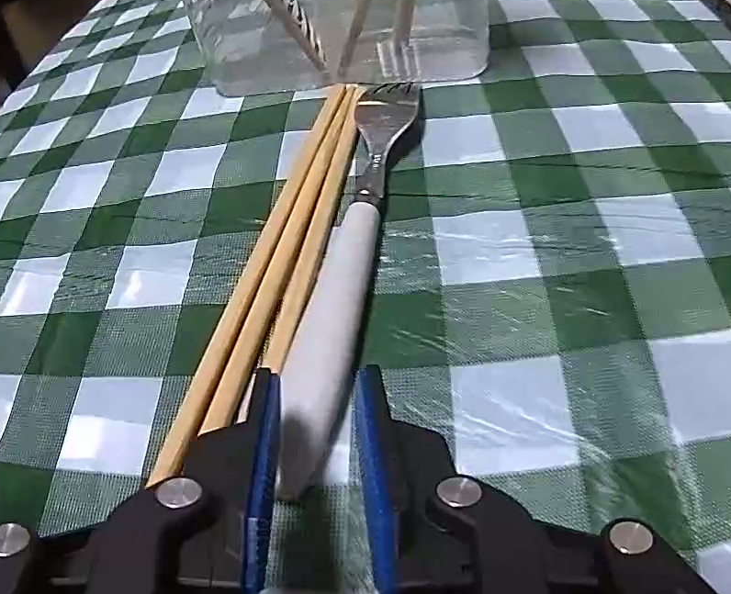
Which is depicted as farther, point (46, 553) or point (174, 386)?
point (174, 386)

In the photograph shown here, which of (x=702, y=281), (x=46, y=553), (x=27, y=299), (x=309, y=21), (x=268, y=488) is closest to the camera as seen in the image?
(x=46, y=553)

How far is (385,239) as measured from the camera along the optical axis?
18.6cm

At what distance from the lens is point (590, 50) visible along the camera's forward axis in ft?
0.817

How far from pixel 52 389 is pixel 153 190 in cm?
9.8

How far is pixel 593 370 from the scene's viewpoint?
0.144 m

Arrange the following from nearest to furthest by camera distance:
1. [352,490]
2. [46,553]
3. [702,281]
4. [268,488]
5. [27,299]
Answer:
[46,553] → [268,488] → [352,490] → [702,281] → [27,299]

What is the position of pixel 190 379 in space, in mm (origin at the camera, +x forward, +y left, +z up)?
(160, 51, -25)

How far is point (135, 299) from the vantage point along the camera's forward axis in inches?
7.26

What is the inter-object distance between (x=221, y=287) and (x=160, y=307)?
0.074 ft

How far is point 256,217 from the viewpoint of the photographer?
0.202 meters

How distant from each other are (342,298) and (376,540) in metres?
0.091

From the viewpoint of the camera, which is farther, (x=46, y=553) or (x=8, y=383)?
(x=8, y=383)

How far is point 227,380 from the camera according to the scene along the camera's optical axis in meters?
0.153

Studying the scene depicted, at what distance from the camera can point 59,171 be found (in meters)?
0.248

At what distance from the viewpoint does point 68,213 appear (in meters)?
0.224

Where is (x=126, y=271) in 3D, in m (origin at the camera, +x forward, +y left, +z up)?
(0.194, 0.087, 0.009)

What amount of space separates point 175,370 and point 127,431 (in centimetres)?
2.4

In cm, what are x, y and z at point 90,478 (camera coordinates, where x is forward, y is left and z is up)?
(14.2, 7.7, -5.4)

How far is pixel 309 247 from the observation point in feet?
0.602

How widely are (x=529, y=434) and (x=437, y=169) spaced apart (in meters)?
0.109

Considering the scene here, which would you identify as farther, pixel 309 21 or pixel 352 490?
pixel 309 21
